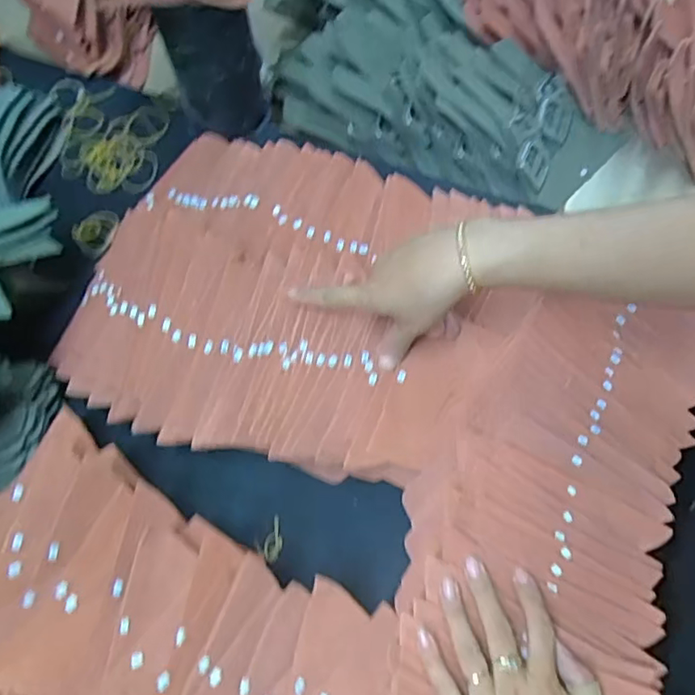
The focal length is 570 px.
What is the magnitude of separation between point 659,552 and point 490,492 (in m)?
0.15

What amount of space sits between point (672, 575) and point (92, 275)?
22.74 inches

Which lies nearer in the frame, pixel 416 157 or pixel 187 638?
pixel 187 638

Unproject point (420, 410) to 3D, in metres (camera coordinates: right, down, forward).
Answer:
(0.059, 0.050, 0.458)

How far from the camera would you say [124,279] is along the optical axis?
20.77 inches

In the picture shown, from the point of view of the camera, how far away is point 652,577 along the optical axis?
43.8 cm

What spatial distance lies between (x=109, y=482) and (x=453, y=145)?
0.48 m

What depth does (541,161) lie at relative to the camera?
61.1 centimetres

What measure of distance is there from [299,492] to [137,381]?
168 millimetres

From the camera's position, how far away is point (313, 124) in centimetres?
63.5

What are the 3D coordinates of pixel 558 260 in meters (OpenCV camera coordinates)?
(0.136, -0.056, 0.369)

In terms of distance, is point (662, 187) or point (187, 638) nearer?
point (187, 638)

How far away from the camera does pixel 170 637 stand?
40.7 cm

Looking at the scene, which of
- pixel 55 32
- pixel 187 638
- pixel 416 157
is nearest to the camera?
pixel 187 638

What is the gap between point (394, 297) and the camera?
1.328 ft

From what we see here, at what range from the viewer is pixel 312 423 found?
457mm

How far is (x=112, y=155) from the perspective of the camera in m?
0.64

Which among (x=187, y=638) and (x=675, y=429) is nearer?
(x=187, y=638)

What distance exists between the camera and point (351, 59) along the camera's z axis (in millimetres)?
619

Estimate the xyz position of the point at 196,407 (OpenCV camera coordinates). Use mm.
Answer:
(-125, 50, 475)

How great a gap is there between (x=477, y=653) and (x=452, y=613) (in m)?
0.03

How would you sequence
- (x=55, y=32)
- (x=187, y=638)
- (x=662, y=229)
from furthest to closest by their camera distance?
(x=55, y=32)
(x=187, y=638)
(x=662, y=229)
